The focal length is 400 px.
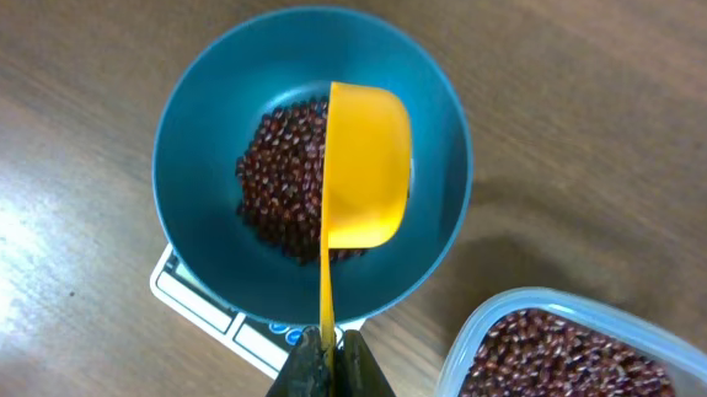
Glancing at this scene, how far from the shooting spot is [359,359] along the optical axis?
0.075 metres

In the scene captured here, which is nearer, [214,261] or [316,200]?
[214,261]

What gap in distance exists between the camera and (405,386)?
29.6 centimetres

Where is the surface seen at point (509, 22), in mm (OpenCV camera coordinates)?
(118, -134, 308)

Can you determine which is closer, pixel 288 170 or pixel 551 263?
pixel 288 170

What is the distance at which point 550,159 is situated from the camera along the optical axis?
0.982 feet

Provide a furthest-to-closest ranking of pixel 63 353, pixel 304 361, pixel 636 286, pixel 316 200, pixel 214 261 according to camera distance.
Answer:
1. pixel 63 353
2. pixel 636 286
3. pixel 316 200
4. pixel 214 261
5. pixel 304 361

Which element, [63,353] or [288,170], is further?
[63,353]

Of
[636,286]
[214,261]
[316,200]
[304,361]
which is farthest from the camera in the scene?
[636,286]

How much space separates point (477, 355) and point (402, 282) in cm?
7.8

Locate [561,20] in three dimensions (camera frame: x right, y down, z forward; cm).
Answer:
(15.6, -13.4, 30.5)

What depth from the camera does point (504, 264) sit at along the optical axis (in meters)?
0.297

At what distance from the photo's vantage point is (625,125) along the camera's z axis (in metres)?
0.298

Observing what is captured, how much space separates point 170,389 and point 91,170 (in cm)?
19.0

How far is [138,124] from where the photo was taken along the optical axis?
1.055 feet

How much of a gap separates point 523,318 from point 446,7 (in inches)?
9.14

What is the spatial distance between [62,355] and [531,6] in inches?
18.32

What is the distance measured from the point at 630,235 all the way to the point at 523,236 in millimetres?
75

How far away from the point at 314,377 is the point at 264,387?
0.880 ft

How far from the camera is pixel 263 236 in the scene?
26.1 centimetres

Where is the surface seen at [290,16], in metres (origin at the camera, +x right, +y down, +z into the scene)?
(-0.034, -0.098, 0.213)

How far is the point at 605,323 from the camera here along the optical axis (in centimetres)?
22.4

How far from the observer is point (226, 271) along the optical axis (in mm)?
226
